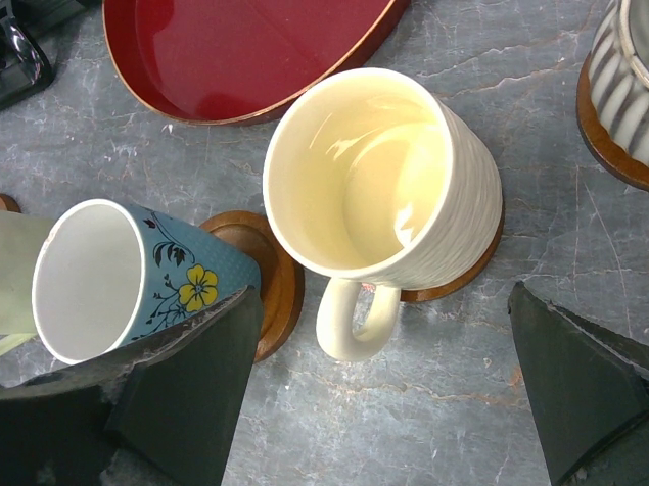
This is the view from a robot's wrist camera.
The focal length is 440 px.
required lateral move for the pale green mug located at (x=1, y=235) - Left
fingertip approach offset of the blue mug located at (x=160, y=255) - 47 millimetres
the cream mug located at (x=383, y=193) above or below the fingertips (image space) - Above
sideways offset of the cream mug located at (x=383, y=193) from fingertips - 2 millimetres to the left
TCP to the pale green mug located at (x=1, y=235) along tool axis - 100 millimetres
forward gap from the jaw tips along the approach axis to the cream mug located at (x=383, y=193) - 111 millimetres
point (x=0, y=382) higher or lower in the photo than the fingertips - Lower
